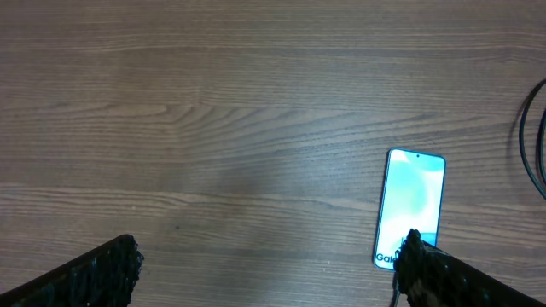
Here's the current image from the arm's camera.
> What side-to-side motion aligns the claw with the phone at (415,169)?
right: 18.8 centimeters
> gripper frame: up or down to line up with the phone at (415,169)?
down
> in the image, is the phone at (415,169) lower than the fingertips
no
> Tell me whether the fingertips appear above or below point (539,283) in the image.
above
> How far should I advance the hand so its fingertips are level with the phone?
24.9 centimeters
